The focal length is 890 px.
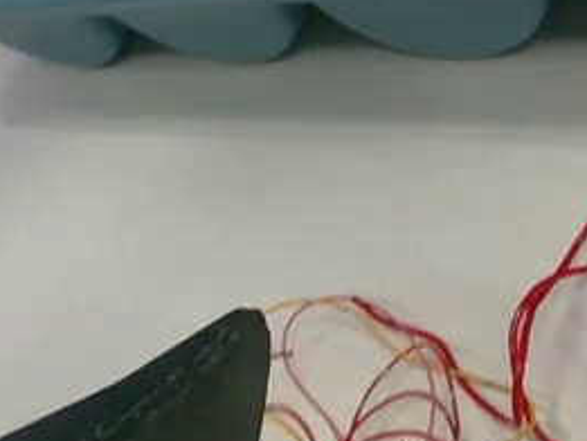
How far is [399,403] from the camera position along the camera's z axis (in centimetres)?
29.9

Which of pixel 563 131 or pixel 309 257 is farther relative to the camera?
pixel 309 257

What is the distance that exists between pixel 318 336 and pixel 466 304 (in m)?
0.060

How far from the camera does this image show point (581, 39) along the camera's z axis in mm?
328

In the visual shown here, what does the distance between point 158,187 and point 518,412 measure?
0.721 ft

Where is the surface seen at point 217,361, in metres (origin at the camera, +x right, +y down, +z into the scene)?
(-0.010, 0.018, 0.121)

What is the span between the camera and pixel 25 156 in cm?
49.9

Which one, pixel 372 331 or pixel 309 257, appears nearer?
pixel 372 331

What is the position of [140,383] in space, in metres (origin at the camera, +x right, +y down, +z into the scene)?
(-0.018, 0.019, 0.112)

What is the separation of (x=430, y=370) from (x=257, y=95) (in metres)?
0.173

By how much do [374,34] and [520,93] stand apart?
6.2cm

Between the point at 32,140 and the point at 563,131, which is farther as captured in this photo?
the point at 32,140

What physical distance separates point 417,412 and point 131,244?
17.5cm

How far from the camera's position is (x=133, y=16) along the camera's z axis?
15.99 inches

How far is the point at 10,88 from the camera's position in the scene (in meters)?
0.542

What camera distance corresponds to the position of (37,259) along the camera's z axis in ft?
1.476

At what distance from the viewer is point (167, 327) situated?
1.245 ft

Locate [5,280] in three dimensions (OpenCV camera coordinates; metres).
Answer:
(-0.134, 0.028, 0.456)

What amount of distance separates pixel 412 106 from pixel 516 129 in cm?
5.1

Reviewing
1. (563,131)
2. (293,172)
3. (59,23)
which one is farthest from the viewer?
(59,23)

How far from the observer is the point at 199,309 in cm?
37.4

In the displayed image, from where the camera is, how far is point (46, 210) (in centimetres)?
46.6

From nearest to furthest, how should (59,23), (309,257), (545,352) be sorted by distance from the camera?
(545,352) → (309,257) → (59,23)
